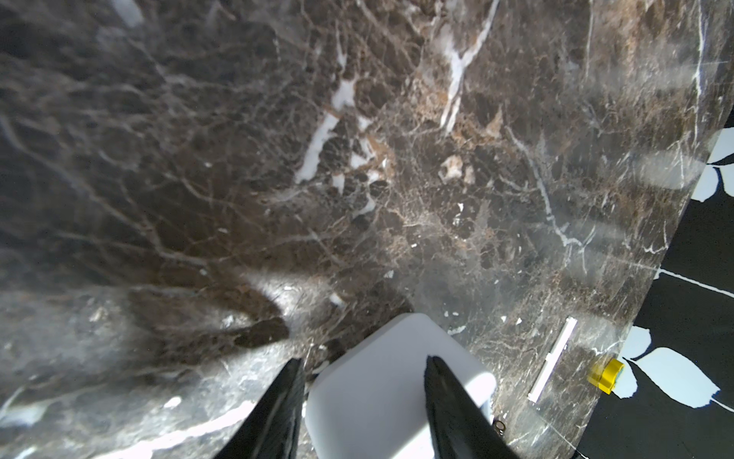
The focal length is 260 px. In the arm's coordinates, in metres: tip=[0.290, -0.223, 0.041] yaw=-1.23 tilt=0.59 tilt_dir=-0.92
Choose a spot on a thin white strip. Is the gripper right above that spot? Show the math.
Thin white strip: at (551, 359)
Going straight down, the gripper lands at: (329, 327)
Offset right in the picture ≈ 0.256 m
Offset up in the picture ≈ -0.141 m
Picture right, in the arm's axes = (cos(yaw), sin(yaw)) = (cos(-1.23), sin(-1.23)) = (0.334, -0.942)
Picture up, in the arm's axes = (-sin(yaw), cos(yaw)) = (0.942, 0.334)
Move = offset right × picture right + offset up × picture up = 0.256 × (0.334, -0.942) + (-0.141) × (0.942, 0.334) = (-0.047, -0.288) m
Target = tip + move = (0.290, -0.223) + (-0.047, -0.288) = (0.243, -0.511) m
Distance to move = √((-0.047)² + (-0.288)²) = 0.292 m
Lined up (within 0.02 m)? 0.292 ≥ 0.02, so no
